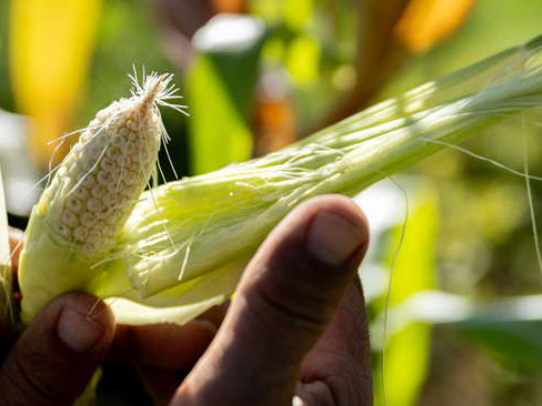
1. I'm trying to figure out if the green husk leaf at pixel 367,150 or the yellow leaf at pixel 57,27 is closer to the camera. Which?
The green husk leaf
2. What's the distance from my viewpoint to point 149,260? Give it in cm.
30.8cm
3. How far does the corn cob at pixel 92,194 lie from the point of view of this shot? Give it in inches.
11.5in
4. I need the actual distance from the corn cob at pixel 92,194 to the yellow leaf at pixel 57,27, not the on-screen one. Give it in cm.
40.6cm
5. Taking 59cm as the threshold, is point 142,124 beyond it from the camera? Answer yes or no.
No
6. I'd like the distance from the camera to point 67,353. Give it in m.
0.294m
